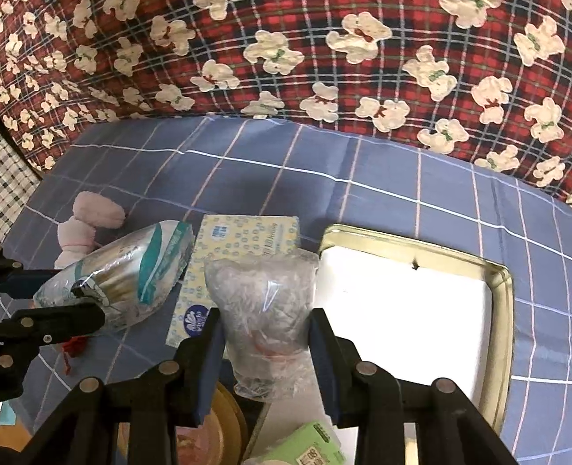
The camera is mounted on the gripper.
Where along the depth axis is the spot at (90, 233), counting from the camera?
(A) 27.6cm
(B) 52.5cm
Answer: (A) 27.6cm
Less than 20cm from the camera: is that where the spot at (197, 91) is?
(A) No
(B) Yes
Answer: (A) No
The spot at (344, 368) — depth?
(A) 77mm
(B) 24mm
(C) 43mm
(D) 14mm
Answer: (A) 77mm
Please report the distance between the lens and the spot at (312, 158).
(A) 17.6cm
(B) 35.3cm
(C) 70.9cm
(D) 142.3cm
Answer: (B) 35.3cm
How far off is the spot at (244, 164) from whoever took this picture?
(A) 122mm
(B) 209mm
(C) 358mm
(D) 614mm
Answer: (C) 358mm
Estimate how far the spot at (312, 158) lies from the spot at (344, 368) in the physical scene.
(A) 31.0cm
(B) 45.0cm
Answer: (A) 31.0cm
